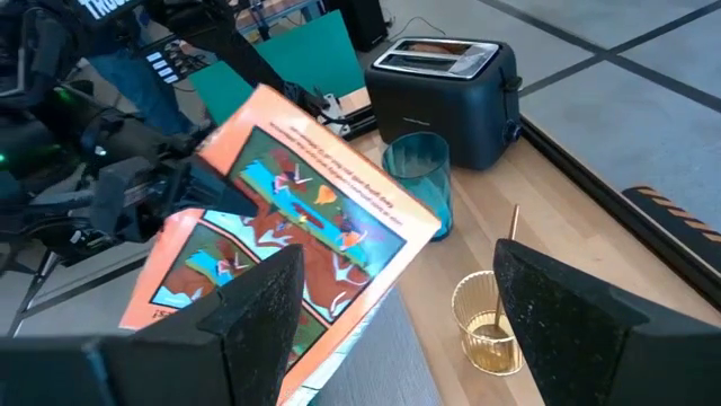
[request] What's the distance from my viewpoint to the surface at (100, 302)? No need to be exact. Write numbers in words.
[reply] Two hundred twenty centimetres
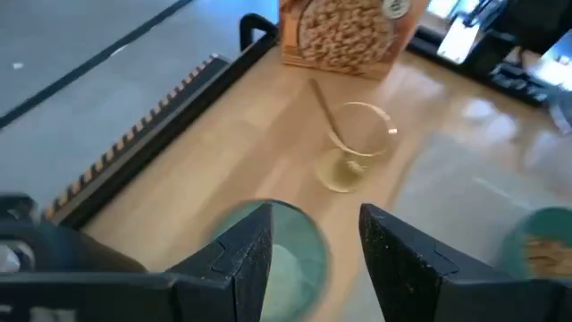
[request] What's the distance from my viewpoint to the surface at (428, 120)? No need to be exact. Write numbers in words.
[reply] Fifty-one centimetres
